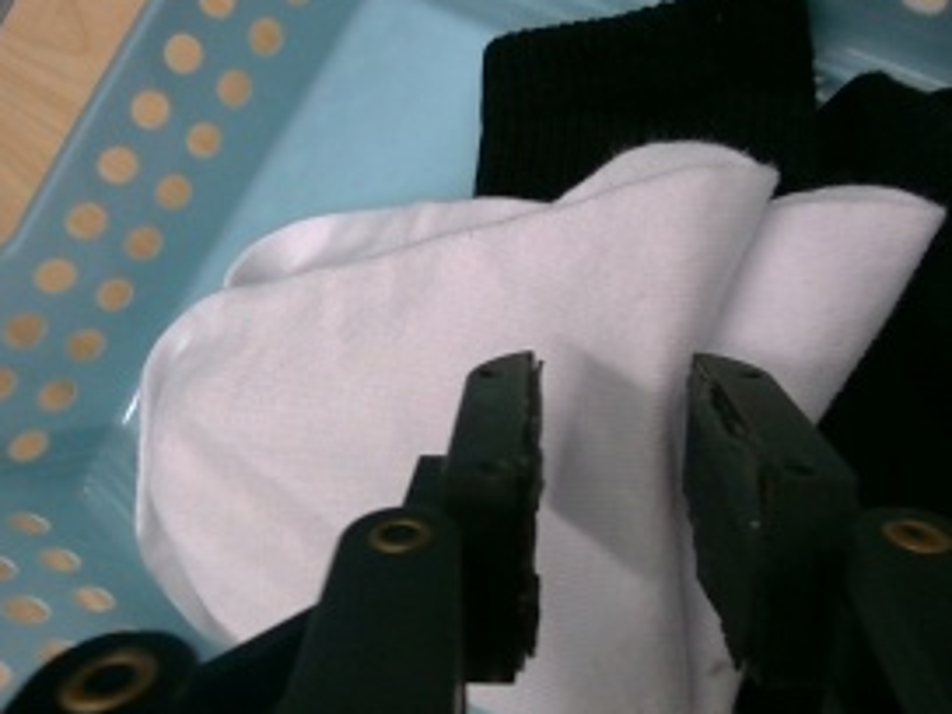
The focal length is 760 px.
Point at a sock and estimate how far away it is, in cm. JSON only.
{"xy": [687, 68], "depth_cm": 14.7}
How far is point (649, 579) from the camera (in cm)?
9.8
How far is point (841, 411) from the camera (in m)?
0.125
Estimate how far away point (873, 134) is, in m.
0.126
